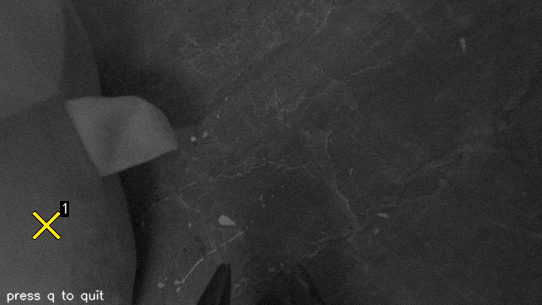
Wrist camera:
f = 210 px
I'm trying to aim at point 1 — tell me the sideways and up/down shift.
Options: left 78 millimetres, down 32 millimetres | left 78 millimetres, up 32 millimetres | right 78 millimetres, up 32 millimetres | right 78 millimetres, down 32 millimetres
left 78 millimetres, up 32 millimetres
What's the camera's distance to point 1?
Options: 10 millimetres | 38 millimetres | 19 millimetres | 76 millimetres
76 millimetres
